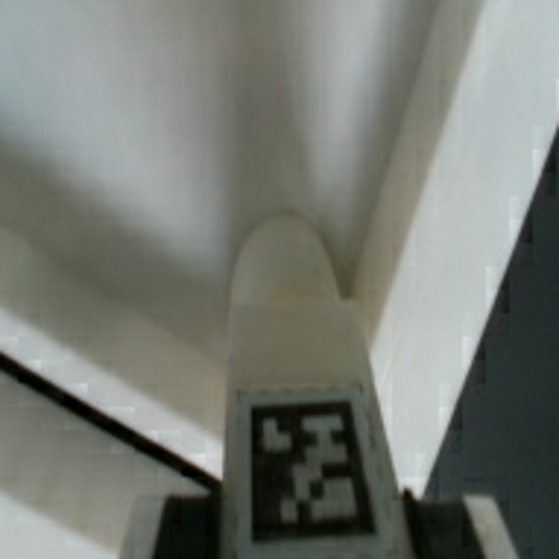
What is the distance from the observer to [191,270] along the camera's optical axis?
14.3 cm

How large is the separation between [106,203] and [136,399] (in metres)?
0.034

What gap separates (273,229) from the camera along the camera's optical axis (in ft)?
0.448

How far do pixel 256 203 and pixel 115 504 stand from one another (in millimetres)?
67

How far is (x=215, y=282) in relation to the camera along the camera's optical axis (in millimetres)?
144

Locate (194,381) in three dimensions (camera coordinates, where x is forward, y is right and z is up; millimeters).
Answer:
(143, -26, -18)

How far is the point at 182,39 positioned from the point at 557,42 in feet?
0.314

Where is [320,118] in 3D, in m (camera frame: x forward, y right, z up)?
(0.136, 0.012, 0.027)

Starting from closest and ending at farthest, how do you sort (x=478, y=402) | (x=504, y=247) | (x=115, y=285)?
(x=504, y=247) < (x=115, y=285) < (x=478, y=402)

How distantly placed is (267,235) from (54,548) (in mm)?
81

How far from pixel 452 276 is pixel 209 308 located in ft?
0.236

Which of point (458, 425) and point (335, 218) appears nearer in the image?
point (335, 218)

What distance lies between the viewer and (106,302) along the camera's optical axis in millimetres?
142

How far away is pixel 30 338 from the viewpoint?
0.129 m

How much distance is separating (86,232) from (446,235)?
0.102 metres

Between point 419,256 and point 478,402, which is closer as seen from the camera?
point 419,256

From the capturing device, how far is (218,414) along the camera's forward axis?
142mm

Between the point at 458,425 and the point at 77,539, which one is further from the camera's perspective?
the point at 458,425

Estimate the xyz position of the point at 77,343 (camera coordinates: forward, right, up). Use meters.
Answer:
(0.132, -0.058, -0.010)

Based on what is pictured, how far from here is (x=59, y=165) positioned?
0.437 ft

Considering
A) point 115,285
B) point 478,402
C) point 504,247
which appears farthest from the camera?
point 478,402

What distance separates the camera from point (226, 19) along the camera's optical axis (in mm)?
129

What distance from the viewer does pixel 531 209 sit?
150 millimetres
